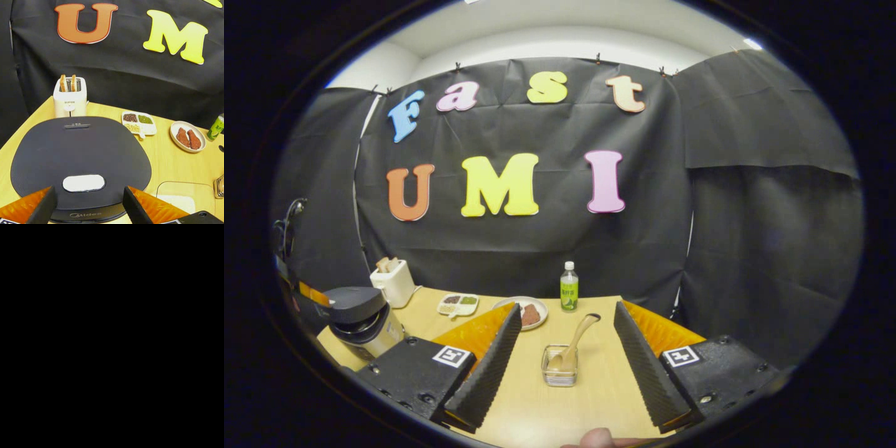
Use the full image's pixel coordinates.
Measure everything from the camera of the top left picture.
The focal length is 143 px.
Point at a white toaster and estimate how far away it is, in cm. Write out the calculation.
Pixel: (69, 99)
Opposite edges: (53, 98), (86, 96)
Size in pixels = sqrt((86 - 53)^2 + (98 - 96)^2) = 33 px
Actual size: about 11.1 cm
Depth = focal length * actual size / size in pixels = 143 * 11.1 / 33 = 48.1 cm
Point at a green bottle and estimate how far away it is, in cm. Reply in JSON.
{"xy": [218, 125], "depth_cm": 50.9}
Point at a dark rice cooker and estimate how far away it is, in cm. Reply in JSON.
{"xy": [80, 161], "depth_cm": 19.7}
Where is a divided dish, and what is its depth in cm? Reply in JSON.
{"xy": [139, 122], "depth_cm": 62.5}
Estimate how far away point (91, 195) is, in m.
0.155
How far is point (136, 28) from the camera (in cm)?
51.0
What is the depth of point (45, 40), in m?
0.589
